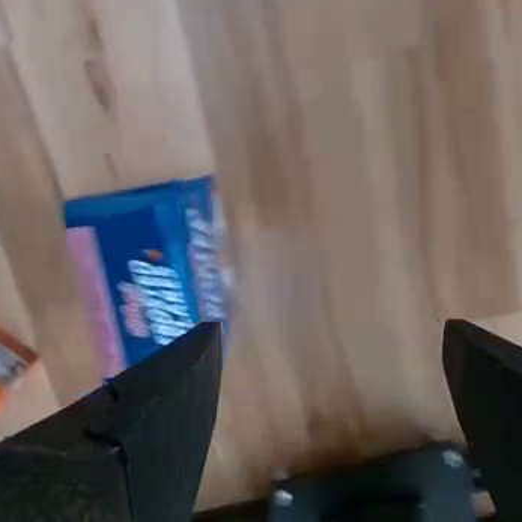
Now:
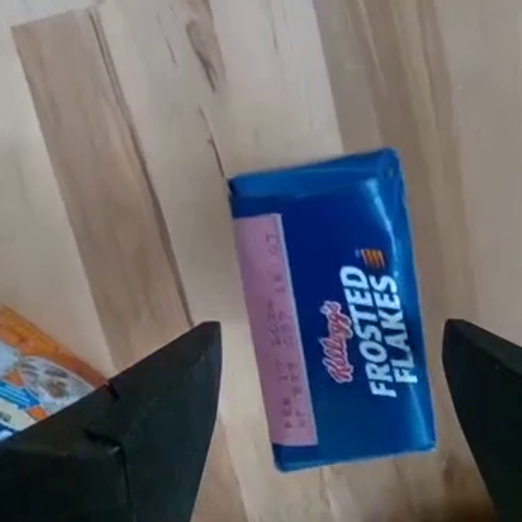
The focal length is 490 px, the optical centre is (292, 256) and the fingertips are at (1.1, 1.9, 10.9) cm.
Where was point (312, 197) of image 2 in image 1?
[116, 215]
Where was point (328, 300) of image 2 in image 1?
[122, 281]
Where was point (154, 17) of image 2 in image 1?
[56, 54]
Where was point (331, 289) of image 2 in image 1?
[125, 275]
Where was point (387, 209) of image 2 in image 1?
[167, 223]
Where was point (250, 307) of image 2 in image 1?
[80, 287]
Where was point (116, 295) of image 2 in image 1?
[32, 279]
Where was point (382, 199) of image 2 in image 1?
[165, 216]
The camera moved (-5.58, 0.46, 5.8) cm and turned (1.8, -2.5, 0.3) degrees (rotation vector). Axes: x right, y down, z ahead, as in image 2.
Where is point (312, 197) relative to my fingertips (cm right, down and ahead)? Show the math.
Match in image 1: (116, 215)
Lens distortion: small
Without the rotation = (116, 215) rotated by (-1.8, 2.5, -0.3) degrees = (140, 232)
Parallax in x = 140 - 312 = -172 px
Pixels from centre = 140 - 292 = -152 px
Depth = (focal length × move right - pixels from centre × move ahead) / parallax = (490 × (-5.58) - (-152) × 5.8) / (-172) = (-2734.2 - (-881.6)) / (-172) = -1852.6 / (-172) = 10.8 cm
Right of the camera = (x - centre x) × depth / focal length = (312 - 292) × 10.8 / 490 = 0.4 cm
Down from the camera = (y - centre y) × depth / focal length = (197 - 256) × 10.8 / 490 = -1.3 cm
From the fingertips = (right, down, depth) - fingertips = (0.4, -1.3, 10.8) - (1.1, 1.9, 10.9) = (-0.7, -3.2, -0.1) cm
Between the fingers? no
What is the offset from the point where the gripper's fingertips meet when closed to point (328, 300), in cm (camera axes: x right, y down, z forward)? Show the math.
Match in image 1: (122, 281)
Lens distortion: small
Without the rotation = (122, 281) rotated by (-1.8, 2.5, -0.3) degrees = (145, 297)
Parallax in x = 145 - 328 = -183 px
Pixels from centre = 145 - 292 = -147 px
Depth = (focal length × move right - pixels from centre × move ahead) / parallax = (490 × (-5.58) - (-147) × 5.8) / (-183) = (-2734.2 - (-852.6)) / (-183) = -1881.6 / (-183) = 10.3 cm
Right of the camera = (x - centre x) × depth / focal length = (328 - 292) × 10.3 / 490 = 0.8 cm
Down from the camera = (y - centre y) × depth / focal length = (300 - 256) × 10.3 / 490 = 0.9 cm
From the fingertips = (right, down, depth) - fingertips = (0.8, 0.9, 10.3) - (1.1, 1.9, 10.9) = (-0.3, -1.0, -0.6) cm
Between the fingers? maybe
